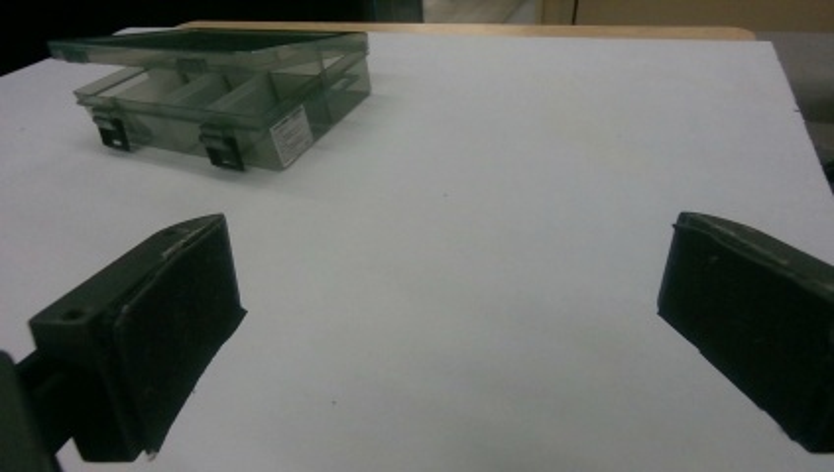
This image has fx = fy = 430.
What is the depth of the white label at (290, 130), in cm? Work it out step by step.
Physical span ≈ 2.8 cm
Edges: (282, 118), (304, 151)
Apparent span = √((304 − 282)² + (151 − 118)²) = 40 px
Distance from the camera = focal length × physical span / apparent span = 430 × 2.8 / 40 = 30.1 cm
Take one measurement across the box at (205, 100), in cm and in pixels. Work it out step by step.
Physical span ≈ 22.2 cm
Edges: (77, 100), (362, 100)
Apparent span = 362 − 77 = 285 px
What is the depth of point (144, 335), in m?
0.063
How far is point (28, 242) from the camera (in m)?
0.264
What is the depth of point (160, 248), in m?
0.074
